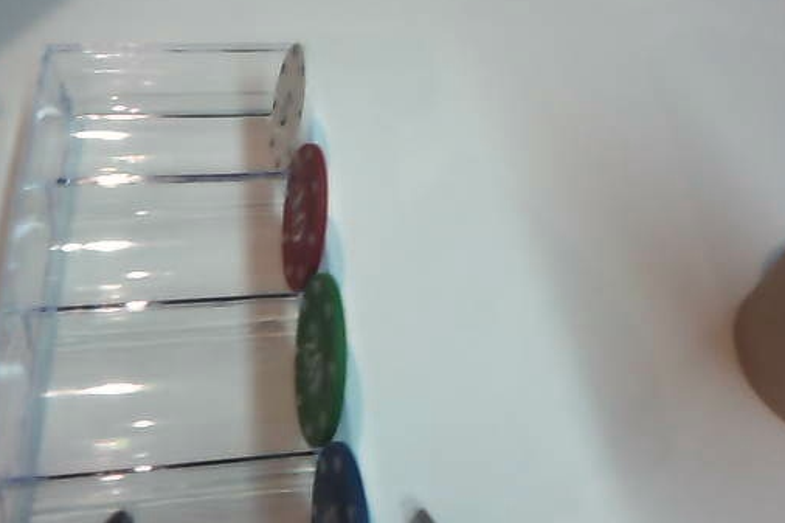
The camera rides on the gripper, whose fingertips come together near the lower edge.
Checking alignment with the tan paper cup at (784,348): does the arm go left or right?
Right
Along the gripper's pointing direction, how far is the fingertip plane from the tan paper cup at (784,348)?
Approximately 7.6 centimetres
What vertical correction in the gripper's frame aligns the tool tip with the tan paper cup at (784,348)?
Down: 3.4 centimetres
